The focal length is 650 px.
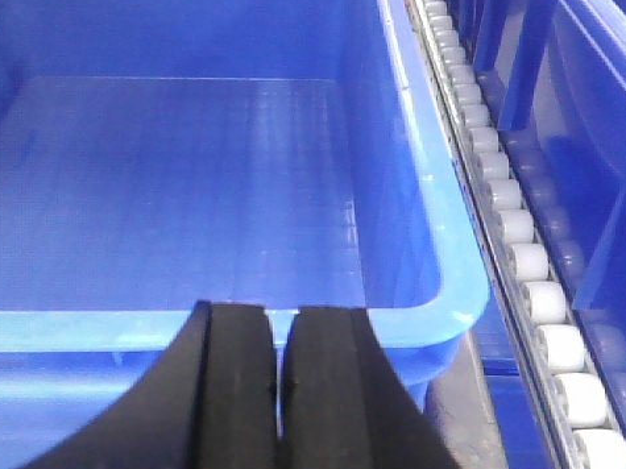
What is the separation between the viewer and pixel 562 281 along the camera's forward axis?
1.476 feet

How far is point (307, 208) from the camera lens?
476 mm

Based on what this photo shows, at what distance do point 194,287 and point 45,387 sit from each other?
21.3cm

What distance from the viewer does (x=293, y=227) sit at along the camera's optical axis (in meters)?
0.461

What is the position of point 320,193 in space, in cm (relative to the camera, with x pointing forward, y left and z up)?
(48.9, -0.6, 3.1)

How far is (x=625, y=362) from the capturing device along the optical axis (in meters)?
0.370

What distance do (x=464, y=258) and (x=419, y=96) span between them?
10.9 cm

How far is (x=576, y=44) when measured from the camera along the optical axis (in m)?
0.395

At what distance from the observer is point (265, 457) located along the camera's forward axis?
0.083 meters

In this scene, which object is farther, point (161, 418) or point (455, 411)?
point (455, 411)

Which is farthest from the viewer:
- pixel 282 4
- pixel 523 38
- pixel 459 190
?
pixel 282 4

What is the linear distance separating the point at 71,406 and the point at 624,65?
0.303 meters

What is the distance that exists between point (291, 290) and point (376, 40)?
0.535ft

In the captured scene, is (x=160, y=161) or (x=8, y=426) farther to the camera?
(x=160, y=161)

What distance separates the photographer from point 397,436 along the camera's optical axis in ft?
0.290

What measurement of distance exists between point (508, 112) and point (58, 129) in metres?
0.371

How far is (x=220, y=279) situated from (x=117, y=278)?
0.068 metres

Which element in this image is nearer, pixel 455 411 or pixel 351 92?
pixel 455 411

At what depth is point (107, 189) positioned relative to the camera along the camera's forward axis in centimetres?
48.6

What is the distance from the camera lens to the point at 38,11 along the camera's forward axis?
0.550m

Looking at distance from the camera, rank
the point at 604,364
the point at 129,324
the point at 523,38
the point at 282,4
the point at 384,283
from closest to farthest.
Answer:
the point at 129,324 < the point at 384,283 < the point at 604,364 < the point at 523,38 < the point at 282,4

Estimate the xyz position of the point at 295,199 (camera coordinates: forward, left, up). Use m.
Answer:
(0.483, 0.013, 0.026)

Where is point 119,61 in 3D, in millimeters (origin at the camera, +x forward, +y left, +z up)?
(585, 179, 161)
